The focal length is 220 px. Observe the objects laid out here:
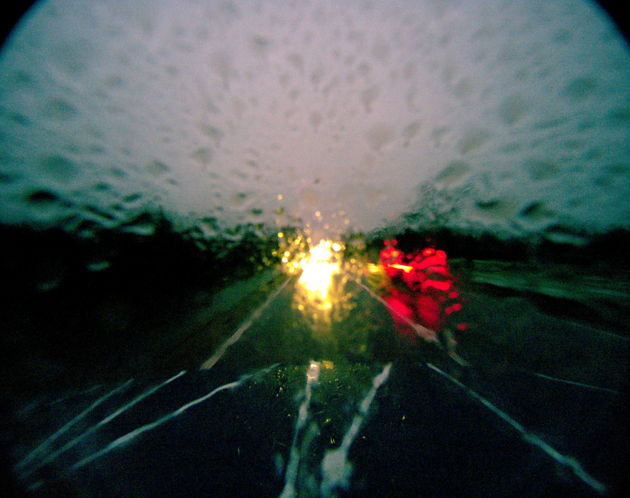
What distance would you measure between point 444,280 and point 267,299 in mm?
5987

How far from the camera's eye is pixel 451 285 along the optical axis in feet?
22.5

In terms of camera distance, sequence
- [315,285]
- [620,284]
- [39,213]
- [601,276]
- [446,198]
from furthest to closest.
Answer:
1. [446,198]
2. [601,276]
3. [620,284]
4. [315,285]
5. [39,213]

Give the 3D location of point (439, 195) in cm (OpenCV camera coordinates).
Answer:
(1465, -662, 2632)

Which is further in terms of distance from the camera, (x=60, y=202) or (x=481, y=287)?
(x=481, y=287)

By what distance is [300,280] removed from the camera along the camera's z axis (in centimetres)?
1254

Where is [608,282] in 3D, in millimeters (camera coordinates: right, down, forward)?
(21331, 2251, 16143)

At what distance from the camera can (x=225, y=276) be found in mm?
14649

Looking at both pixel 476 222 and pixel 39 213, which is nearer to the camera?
pixel 39 213

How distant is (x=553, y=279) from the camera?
17.7 m

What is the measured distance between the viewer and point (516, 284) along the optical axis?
50.6ft

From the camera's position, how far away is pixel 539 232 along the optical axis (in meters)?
40.7

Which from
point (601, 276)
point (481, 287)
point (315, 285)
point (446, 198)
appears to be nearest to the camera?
point (315, 285)

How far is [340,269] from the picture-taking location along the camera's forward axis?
18397 millimetres

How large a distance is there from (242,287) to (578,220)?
184 feet

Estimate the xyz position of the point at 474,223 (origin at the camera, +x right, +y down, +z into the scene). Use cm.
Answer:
(1805, -320, 2527)

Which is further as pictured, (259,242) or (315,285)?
(259,242)

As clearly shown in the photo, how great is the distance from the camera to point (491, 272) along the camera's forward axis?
2397 centimetres

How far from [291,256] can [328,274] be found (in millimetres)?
34894

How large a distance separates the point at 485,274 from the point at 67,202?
2832 centimetres

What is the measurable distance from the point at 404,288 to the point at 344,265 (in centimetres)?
1542

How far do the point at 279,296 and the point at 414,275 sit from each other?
475 centimetres

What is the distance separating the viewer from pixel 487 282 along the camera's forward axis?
1636 cm
